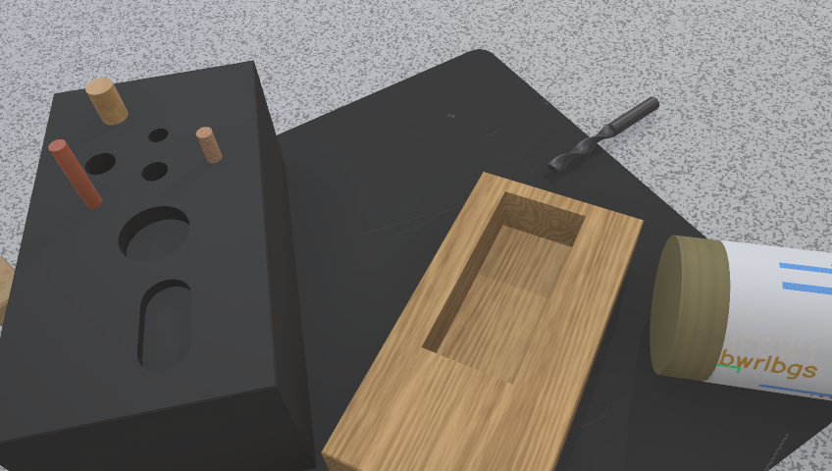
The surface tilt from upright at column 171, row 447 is 0 deg.
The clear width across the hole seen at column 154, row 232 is 0.9 inches.
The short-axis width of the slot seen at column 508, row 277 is 1.3 inches.
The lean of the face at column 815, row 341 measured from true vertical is 42 deg.
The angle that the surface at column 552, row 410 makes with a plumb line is 90 deg.
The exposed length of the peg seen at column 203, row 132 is 0.5 inches.
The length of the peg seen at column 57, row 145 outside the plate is 1.1 inches.
